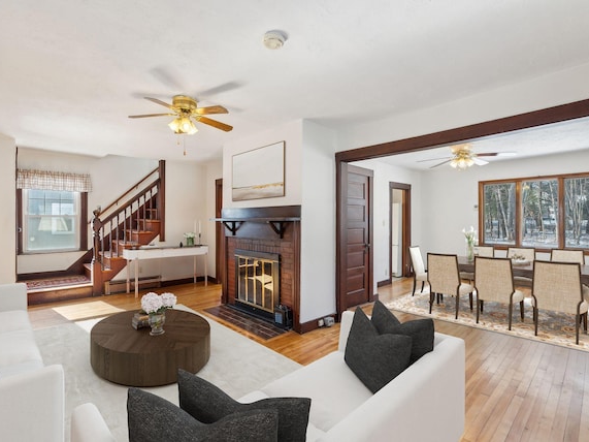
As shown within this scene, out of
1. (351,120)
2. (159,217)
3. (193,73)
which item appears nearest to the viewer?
(193,73)

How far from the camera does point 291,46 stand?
2.24m

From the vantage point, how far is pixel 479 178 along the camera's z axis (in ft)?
23.6

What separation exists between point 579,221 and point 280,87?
21.3ft

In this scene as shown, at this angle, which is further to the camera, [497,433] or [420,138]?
[420,138]

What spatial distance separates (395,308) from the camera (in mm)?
4931

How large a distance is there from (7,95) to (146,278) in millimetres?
4023

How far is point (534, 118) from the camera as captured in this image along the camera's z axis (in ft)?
9.23

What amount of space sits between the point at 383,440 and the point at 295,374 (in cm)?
78

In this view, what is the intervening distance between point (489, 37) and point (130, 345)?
138 inches

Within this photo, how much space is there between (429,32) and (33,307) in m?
6.13

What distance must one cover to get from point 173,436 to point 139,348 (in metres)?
1.94

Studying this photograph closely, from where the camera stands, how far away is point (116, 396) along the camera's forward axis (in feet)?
7.81

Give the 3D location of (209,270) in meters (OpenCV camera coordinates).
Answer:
(-1.84, 1.06, 6.80)

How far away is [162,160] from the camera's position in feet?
20.9

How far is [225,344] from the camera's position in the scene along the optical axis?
339 cm

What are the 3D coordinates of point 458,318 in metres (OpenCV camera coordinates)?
(2.22, 1.32, 4.41)

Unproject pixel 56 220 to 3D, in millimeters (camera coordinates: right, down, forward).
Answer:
(-4790, -10, 6197)

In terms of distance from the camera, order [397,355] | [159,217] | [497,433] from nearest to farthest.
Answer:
[397,355] → [497,433] → [159,217]

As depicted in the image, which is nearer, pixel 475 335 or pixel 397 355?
pixel 397 355

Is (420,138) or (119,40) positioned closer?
(119,40)

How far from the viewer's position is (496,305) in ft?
16.6

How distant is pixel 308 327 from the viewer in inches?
155
